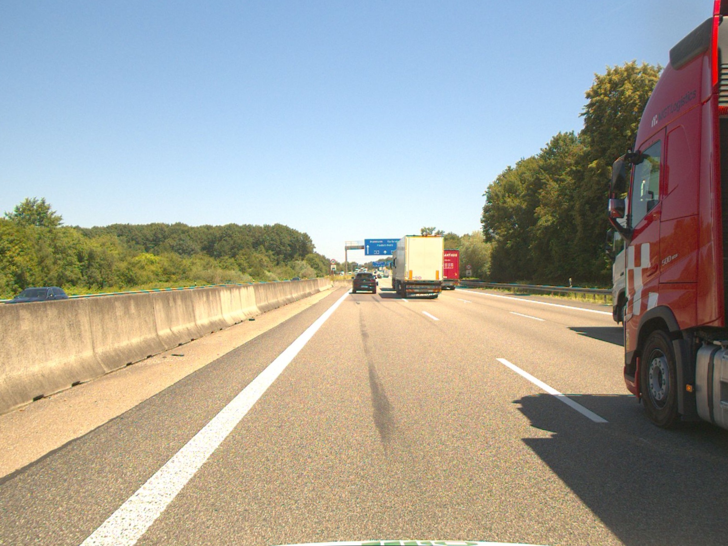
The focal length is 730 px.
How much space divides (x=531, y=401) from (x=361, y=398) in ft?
6.82

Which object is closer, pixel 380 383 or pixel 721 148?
pixel 721 148

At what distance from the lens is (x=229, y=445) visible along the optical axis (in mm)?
6564

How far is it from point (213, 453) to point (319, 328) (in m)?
14.7

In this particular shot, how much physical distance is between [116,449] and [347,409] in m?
2.78

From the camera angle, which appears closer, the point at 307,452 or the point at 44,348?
the point at 307,452

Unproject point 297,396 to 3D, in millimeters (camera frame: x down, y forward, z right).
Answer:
(1476, 9230, -830)

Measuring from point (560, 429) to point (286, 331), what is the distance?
1338cm

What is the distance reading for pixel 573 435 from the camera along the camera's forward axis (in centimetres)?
706

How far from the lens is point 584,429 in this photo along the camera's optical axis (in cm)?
732

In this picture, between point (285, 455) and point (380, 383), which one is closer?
point (285, 455)

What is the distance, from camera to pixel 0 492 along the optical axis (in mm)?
5154

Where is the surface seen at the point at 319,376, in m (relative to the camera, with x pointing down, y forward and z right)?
(1.48, 11.04, -0.67)

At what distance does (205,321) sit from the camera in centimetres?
1942

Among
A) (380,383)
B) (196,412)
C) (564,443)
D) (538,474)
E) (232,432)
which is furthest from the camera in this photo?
(380,383)

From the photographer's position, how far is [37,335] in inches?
377

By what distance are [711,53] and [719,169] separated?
3.75 feet

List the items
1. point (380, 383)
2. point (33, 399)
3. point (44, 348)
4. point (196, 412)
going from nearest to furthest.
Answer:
point (196, 412)
point (33, 399)
point (44, 348)
point (380, 383)

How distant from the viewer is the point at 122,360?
12.4 m

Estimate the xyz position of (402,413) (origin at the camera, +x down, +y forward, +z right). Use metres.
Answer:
(1.48, 8.14, 0.43)

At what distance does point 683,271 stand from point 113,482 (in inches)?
214

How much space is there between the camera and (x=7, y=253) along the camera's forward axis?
7822cm

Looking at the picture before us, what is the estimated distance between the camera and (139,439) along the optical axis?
6.91 metres
